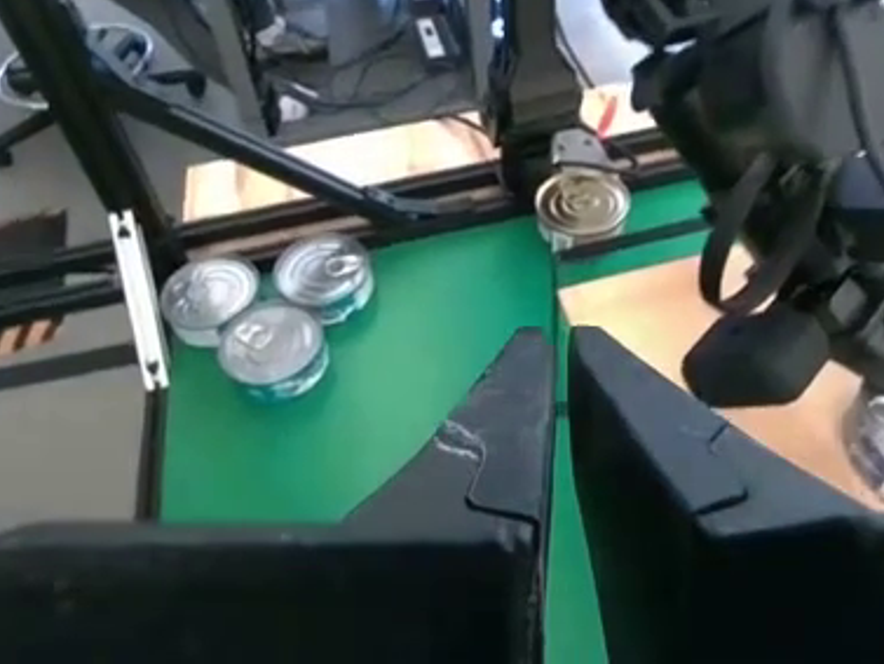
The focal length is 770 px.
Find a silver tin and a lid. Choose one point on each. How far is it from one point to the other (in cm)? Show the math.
Silver tin: at (209, 292), depth: about 68.0 cm
Lid: at (273, 339), depth: about 63.8 cm
Difference in the image plane: about 7.8 cm
Depth difference = 68.0 - 63.8 = 4.2 cm
Distance = sqrt(difference in the image plane^2 + depth difference^2) = sqrt(7.8^2 + 4.2^2) = 8.9 cm
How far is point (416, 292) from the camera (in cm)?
71.1
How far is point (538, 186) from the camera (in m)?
0.756
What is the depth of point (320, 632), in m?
0.035
